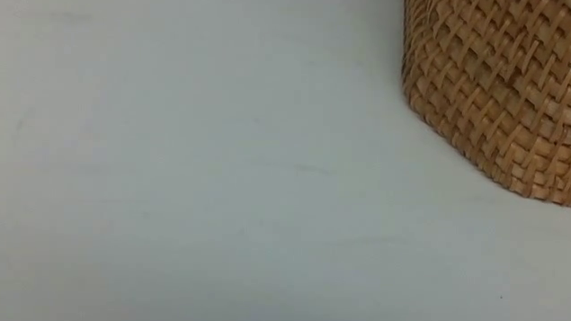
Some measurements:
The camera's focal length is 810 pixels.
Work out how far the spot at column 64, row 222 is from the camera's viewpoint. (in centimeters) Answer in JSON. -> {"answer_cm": 25}
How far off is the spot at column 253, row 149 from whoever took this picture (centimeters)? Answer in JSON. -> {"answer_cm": 29}
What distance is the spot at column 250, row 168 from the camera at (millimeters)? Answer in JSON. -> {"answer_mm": 283}
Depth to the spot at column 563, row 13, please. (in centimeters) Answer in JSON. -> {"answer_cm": 26}
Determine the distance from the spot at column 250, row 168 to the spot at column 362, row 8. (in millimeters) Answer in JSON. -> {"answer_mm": 124}
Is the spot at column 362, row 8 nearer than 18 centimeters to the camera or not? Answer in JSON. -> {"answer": false}
